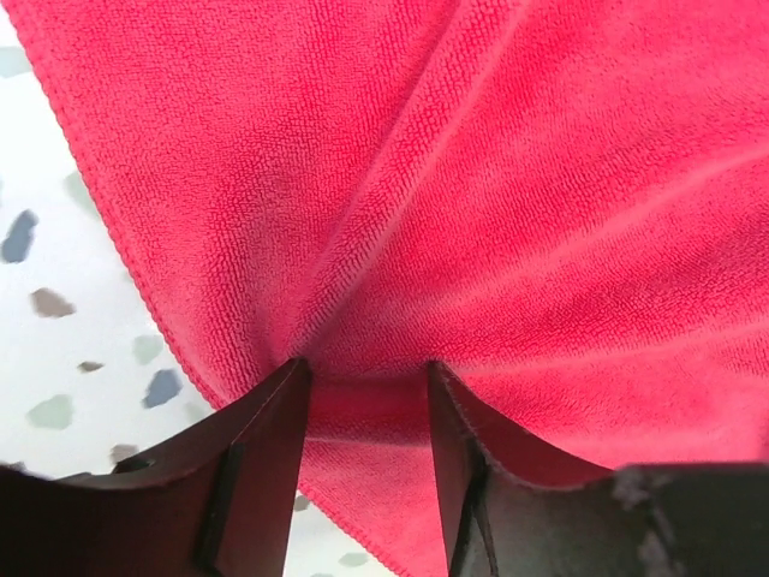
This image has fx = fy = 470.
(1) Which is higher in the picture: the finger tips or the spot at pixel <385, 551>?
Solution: the finger tips
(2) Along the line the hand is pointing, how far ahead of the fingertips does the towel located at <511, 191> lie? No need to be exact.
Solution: around 3cm
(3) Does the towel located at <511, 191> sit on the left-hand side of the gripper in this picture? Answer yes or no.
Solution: no
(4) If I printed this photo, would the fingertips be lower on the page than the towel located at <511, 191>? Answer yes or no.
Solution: yes
